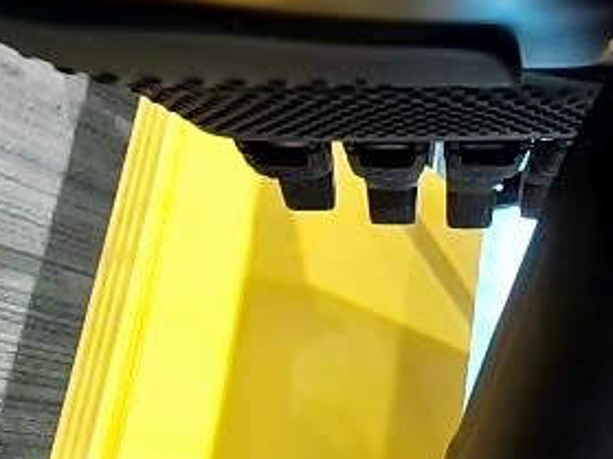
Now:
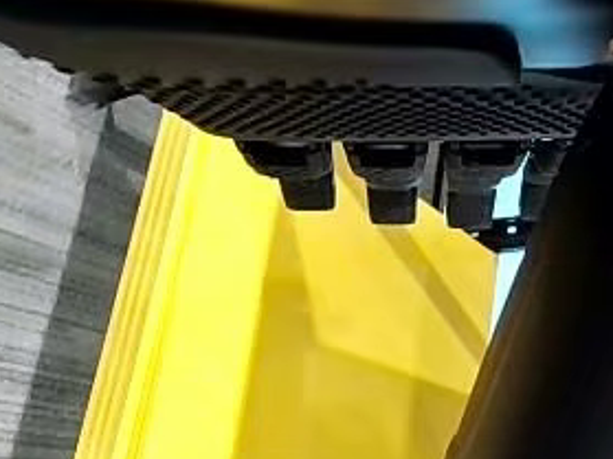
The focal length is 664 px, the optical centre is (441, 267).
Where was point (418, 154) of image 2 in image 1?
on the gripper
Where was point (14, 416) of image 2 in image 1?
[7, 354]
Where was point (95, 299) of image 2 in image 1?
[86, 244]
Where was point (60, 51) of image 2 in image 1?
on the gripper
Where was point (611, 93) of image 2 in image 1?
on the gripper
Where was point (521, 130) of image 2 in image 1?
on the gripper
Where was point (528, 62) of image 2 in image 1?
on the gripper
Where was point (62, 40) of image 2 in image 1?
on the gripper
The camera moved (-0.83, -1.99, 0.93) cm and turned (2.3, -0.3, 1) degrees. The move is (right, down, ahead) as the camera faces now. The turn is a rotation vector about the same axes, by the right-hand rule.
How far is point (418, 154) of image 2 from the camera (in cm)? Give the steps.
Match in image 1: it moves with the camera, so can't triangulate
Depth ≈ 14.9 cm
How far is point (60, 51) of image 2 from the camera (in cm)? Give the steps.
Match in image 1: it moves with the camera, so can't triangulate
Depth ≈ 6.3 cm
